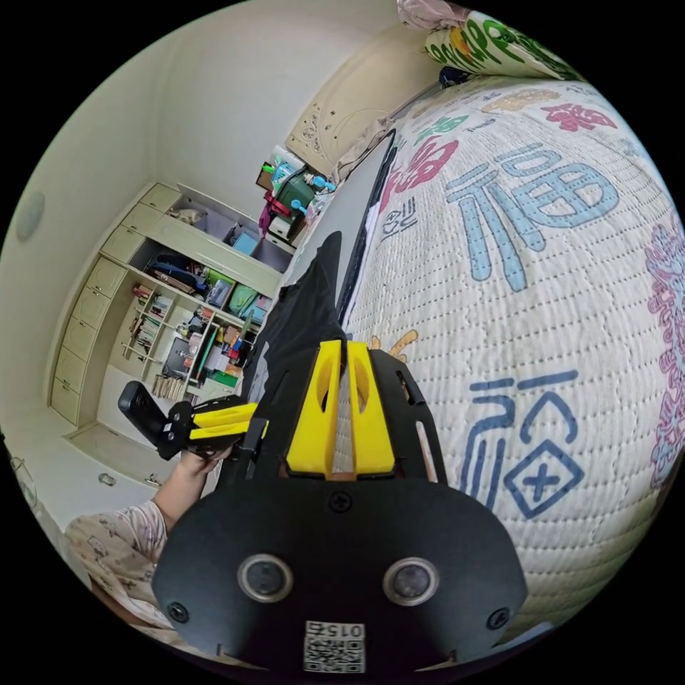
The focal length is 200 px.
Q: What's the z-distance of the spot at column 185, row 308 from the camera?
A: 301 centimetres
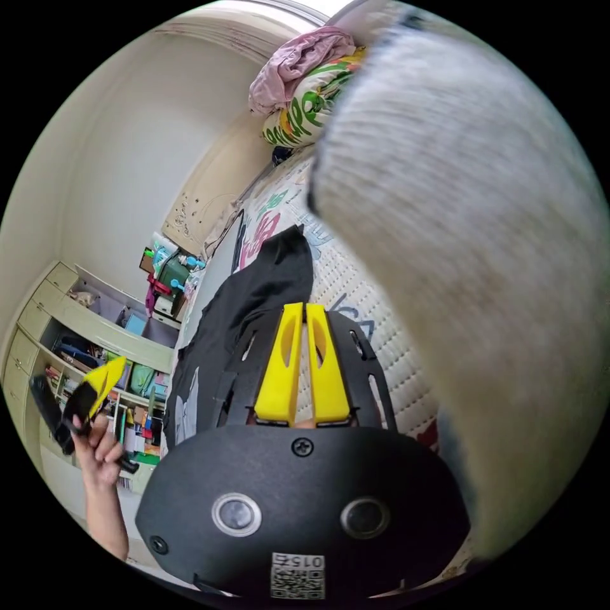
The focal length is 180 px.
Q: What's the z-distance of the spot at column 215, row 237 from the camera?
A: 184 centimetres
